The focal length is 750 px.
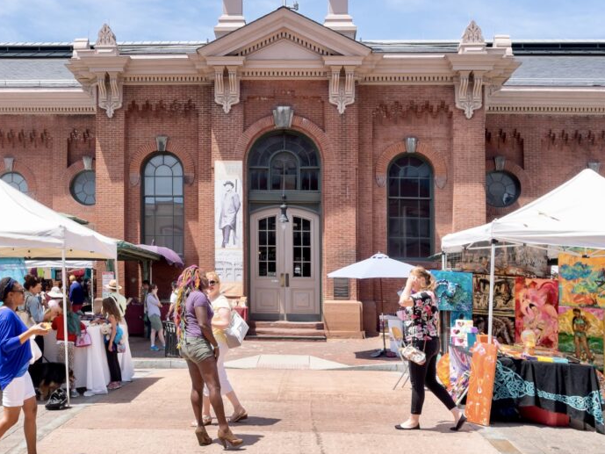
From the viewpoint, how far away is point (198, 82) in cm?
2053

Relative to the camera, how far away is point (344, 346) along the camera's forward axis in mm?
18211

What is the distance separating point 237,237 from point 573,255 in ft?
33.4

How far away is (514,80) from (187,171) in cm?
1070

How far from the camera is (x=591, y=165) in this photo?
873 inches

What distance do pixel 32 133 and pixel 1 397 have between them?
493 inches

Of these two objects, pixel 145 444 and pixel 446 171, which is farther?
pixel 446 171

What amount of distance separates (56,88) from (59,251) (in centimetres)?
1069

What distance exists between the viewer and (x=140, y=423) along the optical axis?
9.29m

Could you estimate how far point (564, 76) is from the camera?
24217mm

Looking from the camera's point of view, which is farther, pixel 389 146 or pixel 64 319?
pixel 389 146

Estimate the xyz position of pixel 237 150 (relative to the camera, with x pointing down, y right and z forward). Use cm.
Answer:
(-206, -175, 2013)

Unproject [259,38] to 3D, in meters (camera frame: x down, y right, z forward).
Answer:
(-5.05, -1.15, 19.86)

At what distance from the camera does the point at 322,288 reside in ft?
66.6

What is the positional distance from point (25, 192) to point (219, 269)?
22.5 ft

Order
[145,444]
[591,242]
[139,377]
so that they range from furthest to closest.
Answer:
[139,377] > [591,242] > [145,444]

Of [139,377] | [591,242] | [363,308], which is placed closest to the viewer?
[591,242]

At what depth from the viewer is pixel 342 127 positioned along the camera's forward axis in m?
20.2

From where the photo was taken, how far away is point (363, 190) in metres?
20.5

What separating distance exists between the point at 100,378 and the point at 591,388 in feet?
22.8

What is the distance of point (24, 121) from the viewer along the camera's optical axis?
22091mm

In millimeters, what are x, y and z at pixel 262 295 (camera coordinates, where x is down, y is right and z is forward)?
(1864, -1082, 20526)

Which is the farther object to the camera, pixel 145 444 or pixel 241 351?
pixel 241 351
